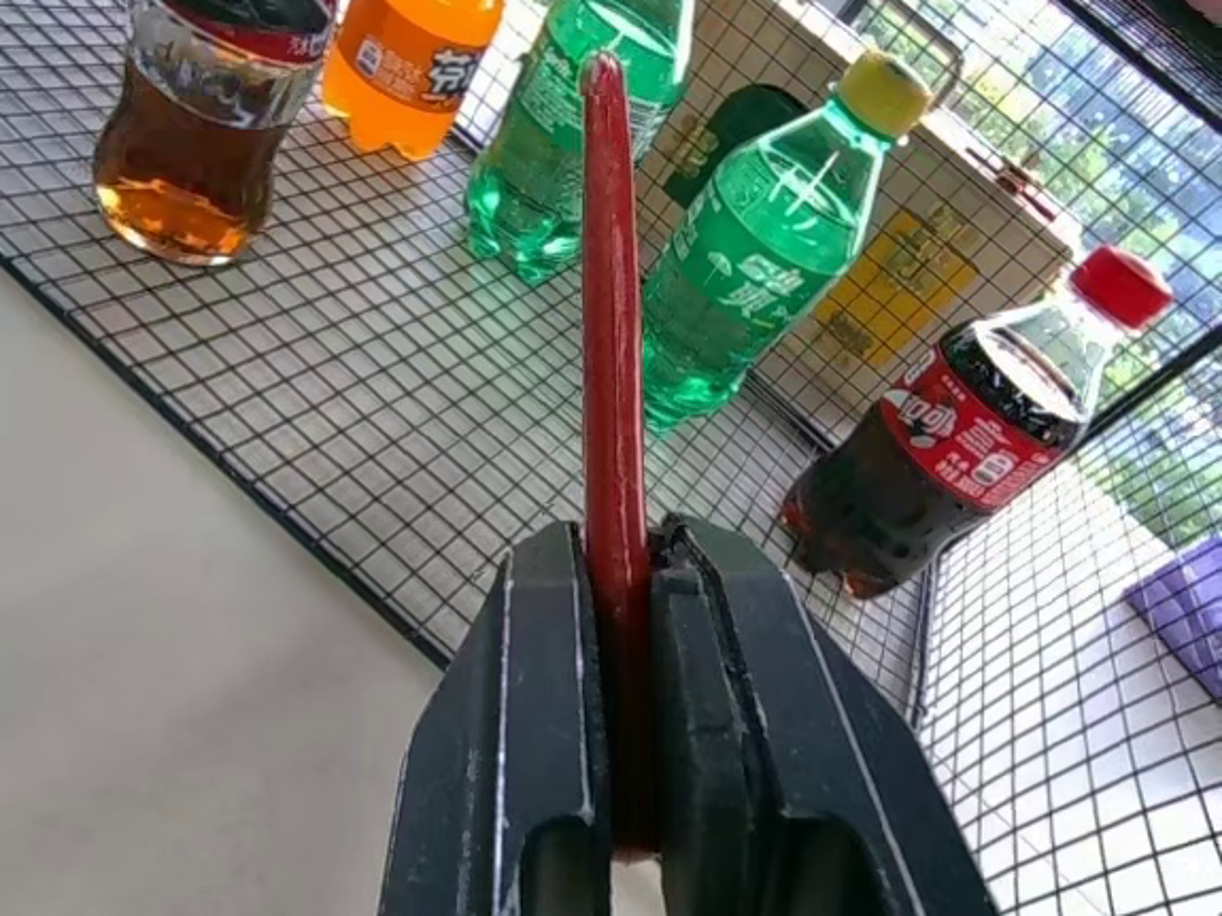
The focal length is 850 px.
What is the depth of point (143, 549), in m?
0.204
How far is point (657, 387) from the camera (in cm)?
32.5
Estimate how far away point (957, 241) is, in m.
0.384
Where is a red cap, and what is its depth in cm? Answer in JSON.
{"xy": [1121, 287], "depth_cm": 27.7}
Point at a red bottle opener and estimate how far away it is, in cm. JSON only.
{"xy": [606, 279], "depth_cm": 9.5}
